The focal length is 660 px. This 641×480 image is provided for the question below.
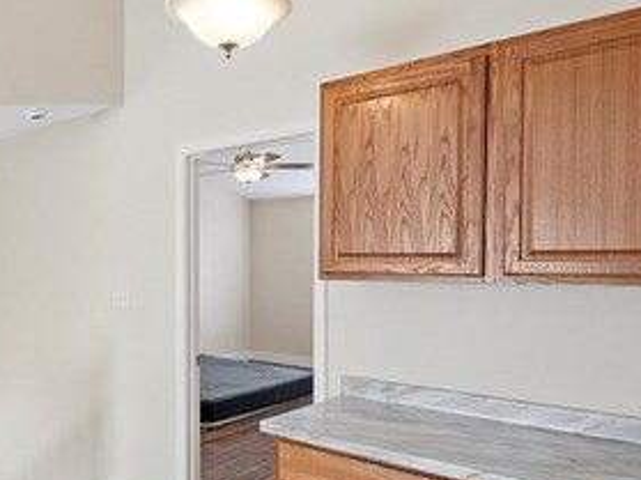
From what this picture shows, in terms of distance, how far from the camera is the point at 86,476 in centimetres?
390

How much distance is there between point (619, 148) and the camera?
2.03 m

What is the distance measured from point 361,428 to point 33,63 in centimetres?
251

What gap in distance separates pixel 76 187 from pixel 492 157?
2716mm

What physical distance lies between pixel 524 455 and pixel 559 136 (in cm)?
92

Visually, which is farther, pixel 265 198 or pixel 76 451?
pixel 265 198

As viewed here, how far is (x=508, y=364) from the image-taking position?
8.30 ft

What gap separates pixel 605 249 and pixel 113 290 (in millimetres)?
2639

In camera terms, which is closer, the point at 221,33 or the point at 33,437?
the point at 221,33

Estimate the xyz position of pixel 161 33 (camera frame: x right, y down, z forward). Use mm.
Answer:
(-888, -1146, 3617)

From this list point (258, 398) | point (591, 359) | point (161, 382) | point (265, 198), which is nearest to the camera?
point (591, 359)

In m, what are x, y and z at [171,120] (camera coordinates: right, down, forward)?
(-0.82, -0.65, 3.55)

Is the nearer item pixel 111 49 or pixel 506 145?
pixel 506 145

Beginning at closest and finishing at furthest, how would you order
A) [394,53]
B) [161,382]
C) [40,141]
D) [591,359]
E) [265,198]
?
[591,359] < [394,53] < [161,382] < [40,141] < [265,198]

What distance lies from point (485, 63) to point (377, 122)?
38cm

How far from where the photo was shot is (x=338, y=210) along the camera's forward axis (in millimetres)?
2522

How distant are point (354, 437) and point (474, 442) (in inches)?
14.2

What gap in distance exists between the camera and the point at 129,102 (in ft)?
12.3

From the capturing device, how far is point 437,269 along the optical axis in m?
2.29

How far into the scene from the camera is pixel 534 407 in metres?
2.46

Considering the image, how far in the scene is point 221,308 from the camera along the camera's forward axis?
28.1 feet

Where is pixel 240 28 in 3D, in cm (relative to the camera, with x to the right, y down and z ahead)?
(-25, -63, 200)

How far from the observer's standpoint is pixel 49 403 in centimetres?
418
